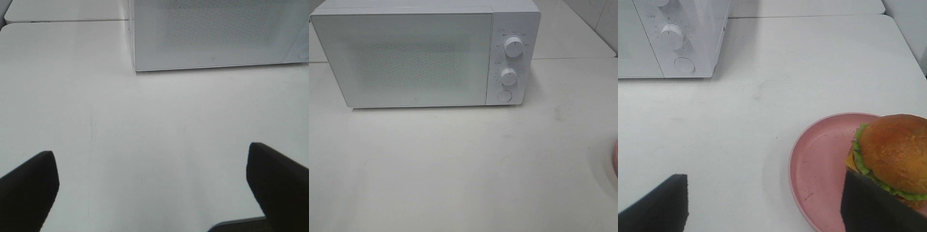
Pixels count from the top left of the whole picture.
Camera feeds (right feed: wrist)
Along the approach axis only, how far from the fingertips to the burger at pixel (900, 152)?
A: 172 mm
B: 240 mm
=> A
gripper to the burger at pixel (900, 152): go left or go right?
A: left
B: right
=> B
